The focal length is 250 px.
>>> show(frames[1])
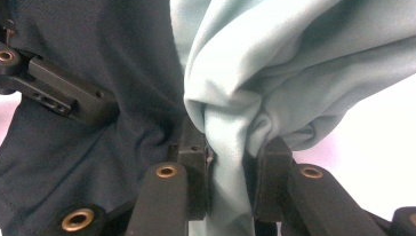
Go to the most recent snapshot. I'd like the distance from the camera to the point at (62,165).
Roughly 15.3 centimeters.
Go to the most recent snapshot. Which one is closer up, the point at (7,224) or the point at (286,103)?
The point at (286,103) is nearer the lens.
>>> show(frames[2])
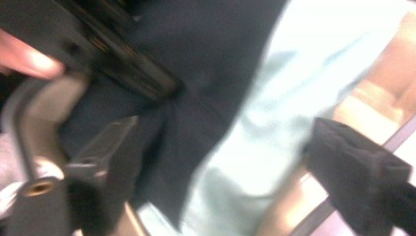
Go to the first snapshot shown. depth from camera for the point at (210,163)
Around 7.2 centimeters.
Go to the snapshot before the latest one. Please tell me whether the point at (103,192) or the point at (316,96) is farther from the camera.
The point at (103,192) is further away.
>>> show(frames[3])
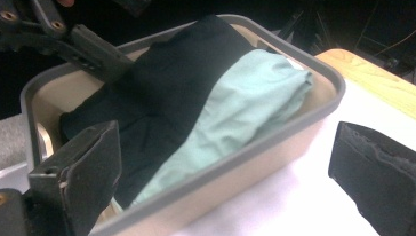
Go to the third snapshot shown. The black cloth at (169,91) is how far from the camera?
Approximately 24.2 centimeters.
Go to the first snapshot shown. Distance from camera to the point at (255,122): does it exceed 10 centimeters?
No
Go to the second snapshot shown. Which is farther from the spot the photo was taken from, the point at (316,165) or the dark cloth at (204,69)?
I think the dark cloth at (204,69).
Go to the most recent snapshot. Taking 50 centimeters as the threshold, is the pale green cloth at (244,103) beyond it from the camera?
No
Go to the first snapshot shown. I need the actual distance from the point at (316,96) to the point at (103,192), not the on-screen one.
12.5 centimeters
